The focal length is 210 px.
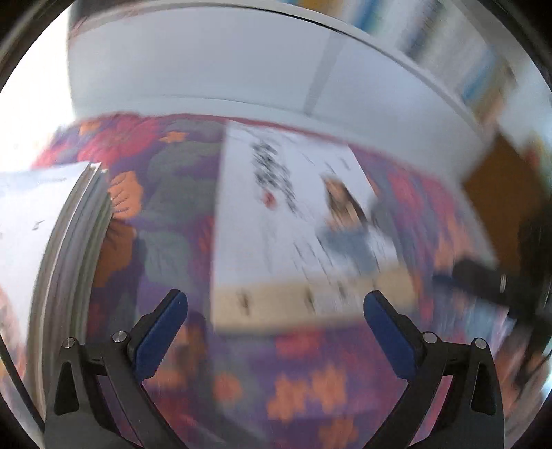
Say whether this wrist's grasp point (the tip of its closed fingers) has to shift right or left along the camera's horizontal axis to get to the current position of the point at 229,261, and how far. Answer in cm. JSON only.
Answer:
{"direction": "left", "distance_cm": 3.0}

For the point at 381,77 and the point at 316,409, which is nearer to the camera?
the point at 316,409

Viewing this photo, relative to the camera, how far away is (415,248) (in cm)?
20.3

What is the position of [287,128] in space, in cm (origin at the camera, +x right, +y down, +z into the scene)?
(1.8, -13.9, 26.6)

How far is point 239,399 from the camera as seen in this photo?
0.095 meters

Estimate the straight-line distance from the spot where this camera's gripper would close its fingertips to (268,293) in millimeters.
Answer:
11

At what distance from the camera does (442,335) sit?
0.486ft

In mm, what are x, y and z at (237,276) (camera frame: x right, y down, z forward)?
(-24, 30, 138)

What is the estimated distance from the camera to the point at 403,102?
299 mm

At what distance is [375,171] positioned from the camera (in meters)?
0.269

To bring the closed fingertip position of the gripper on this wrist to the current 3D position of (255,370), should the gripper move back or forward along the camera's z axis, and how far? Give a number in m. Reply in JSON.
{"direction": "back", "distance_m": 0.023}

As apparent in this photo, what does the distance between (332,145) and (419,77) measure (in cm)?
26.0

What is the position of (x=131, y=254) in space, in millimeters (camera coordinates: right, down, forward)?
(-100, 17, 124)

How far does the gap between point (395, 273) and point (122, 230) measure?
0.238 metres

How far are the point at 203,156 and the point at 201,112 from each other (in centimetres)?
11.2

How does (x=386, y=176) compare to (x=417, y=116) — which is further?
(x=417, y=116)

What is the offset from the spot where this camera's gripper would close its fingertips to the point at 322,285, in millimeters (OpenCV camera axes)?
(36, 6, 20)

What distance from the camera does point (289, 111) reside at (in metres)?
0.327

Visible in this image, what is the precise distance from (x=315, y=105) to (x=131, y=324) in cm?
39.4

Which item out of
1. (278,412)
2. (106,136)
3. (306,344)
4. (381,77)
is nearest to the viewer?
(278,412)

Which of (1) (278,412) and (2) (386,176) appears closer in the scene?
(1) (278,412)

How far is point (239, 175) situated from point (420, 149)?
1.471 feet

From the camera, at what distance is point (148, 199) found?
15.0cm

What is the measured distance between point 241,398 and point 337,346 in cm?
7.4

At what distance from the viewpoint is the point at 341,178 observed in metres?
0.222

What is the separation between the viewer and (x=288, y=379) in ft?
0.356

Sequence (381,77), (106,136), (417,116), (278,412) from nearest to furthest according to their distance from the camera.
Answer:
1. (278,412)
2. (106,136)
3. (381,77)
4. (417,116)
